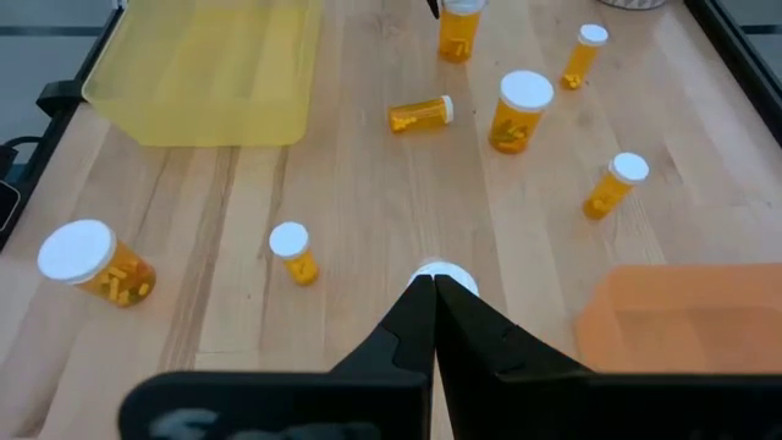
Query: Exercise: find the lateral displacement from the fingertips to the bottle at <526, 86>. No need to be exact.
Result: right: 10 centimetres
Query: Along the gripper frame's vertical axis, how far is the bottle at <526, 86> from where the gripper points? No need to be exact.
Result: up: 5 centimetres
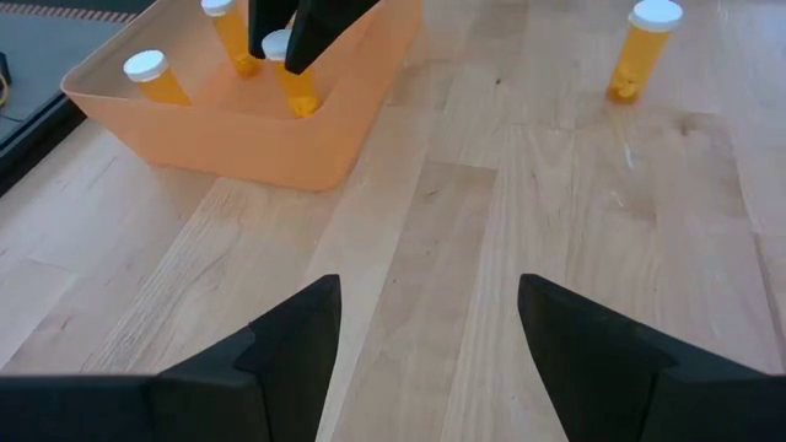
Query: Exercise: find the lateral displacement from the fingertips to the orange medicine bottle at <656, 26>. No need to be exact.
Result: right: 14 centimetres
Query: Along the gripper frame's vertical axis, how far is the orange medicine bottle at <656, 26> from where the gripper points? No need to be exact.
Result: up: 9 centimetres
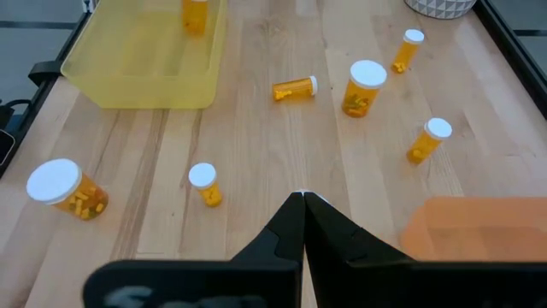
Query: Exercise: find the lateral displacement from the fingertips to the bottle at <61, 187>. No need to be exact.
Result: left: 21 centimetres
